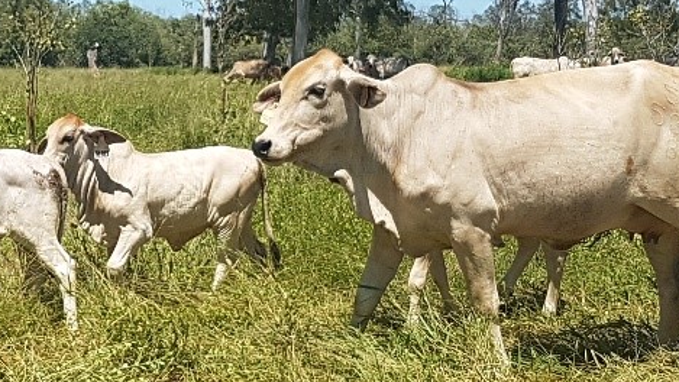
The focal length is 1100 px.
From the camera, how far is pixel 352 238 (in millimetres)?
9218

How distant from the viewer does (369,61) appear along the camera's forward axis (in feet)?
128

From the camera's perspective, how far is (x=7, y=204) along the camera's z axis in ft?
24.9

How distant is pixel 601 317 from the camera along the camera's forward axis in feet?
26.0

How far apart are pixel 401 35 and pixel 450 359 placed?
59.8 m

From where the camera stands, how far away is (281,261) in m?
9.23

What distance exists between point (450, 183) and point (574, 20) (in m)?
37.4

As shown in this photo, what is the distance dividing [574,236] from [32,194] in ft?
11.9

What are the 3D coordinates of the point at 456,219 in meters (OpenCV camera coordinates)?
(0.63, 0.15, 6.29)

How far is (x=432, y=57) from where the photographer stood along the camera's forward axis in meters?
63.4

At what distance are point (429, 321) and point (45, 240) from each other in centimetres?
277

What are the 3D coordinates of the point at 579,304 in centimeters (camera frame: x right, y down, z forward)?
(169, 80, 838)

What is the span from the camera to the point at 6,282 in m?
7.49

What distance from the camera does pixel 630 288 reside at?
28.0 feet

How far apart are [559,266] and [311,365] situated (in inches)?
105

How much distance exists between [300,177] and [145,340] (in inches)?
209

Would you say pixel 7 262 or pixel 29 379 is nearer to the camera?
pixel 29 379

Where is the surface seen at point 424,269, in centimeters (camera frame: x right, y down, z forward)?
(51, 48, 701)

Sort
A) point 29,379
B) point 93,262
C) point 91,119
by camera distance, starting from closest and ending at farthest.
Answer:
1. point 29,379
2. point 93,262
3. point 91,119

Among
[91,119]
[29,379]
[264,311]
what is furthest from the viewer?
[91,119]

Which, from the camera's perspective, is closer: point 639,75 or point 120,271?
point 639,75

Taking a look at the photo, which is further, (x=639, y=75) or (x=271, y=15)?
(x=271, y=15)

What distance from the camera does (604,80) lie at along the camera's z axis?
21.9ft
